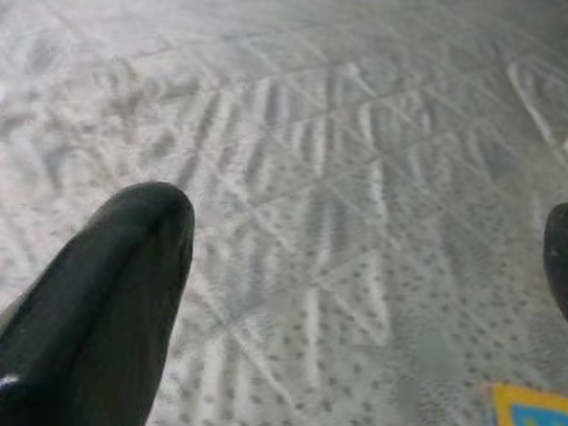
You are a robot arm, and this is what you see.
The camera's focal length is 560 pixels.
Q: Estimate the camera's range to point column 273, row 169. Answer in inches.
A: 23.6 in.
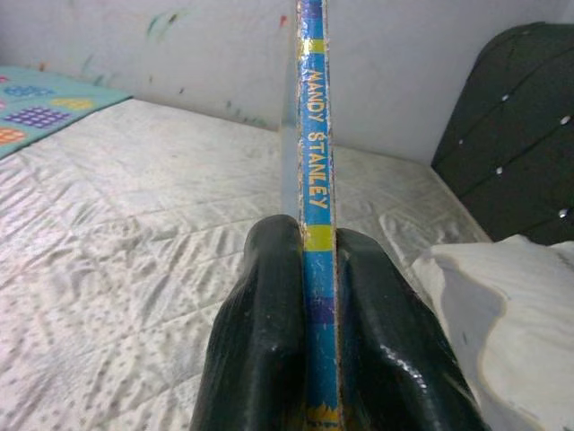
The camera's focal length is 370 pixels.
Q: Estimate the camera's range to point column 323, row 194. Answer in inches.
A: 3.4 in.
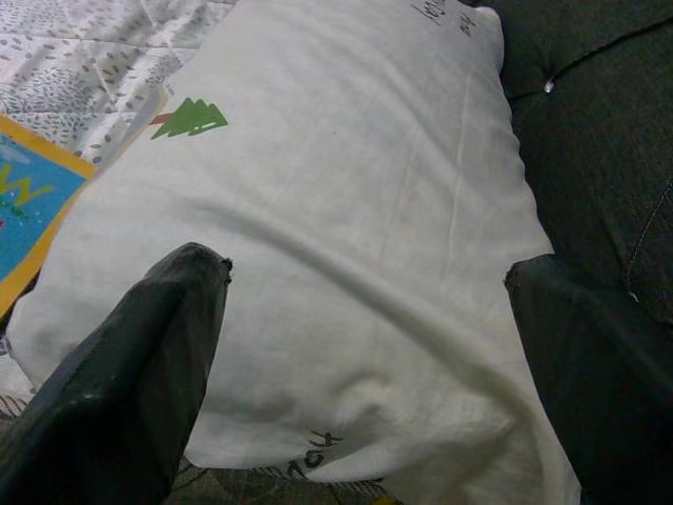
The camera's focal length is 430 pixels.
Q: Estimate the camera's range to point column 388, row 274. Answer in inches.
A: 8.2 in.
